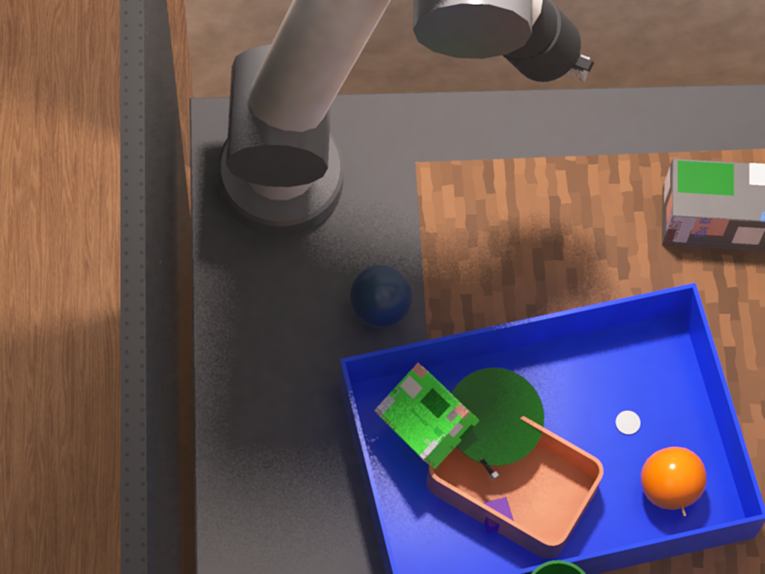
Estimate how far from the lens the box at pixel (426, 415) is. I need it in cm. Tell me briefly. Answer: It's about 241 cm away.
distance from camera to pixel (553, 394), in cm? Tell me briefly. Answer: Looks like 251 cm.
How far is it from pixel (349, 90) over to the bin at pixel (529, 489), in cm? Tell me briefly. Answer: Somewhere around 79 cm.
what depth is pixel (320, 90) at
I need it in cm. Tell me briefly. Answer: Approximately 230 cm.
